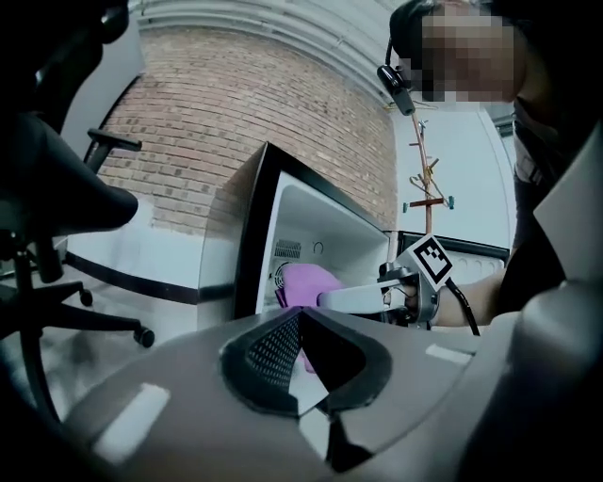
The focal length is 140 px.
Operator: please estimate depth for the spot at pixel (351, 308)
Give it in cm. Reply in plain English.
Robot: 15.0 cm, roughly.
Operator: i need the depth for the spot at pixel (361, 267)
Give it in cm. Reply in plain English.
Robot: Roughly 41.2 cm from the viewpoint.
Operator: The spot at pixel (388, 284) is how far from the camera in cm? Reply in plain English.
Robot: That's 14.7 cm.
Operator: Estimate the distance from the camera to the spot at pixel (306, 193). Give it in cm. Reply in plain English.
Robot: I'd estimate 15.5 cm.
